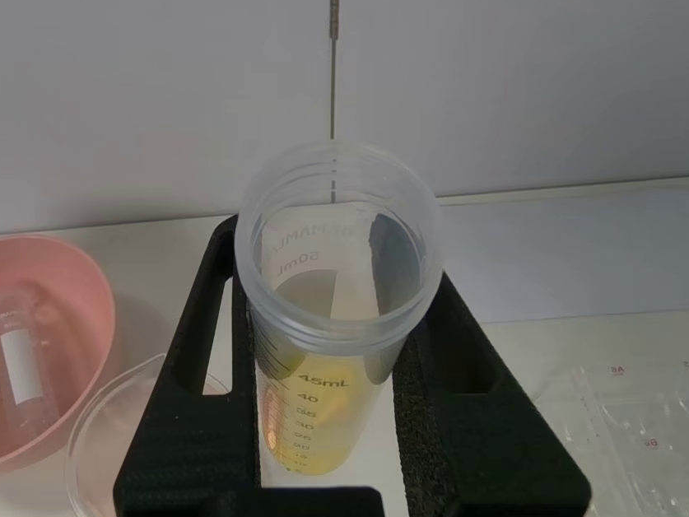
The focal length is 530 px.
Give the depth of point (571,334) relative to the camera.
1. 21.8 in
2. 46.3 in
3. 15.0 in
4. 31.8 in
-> 3
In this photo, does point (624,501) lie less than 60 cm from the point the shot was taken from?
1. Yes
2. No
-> 1
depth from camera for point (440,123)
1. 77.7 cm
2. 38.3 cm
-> 2
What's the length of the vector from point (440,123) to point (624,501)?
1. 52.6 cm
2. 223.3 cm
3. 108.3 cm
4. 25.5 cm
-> 4
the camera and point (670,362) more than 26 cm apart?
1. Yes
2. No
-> 1
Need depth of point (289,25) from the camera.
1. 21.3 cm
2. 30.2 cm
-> 2
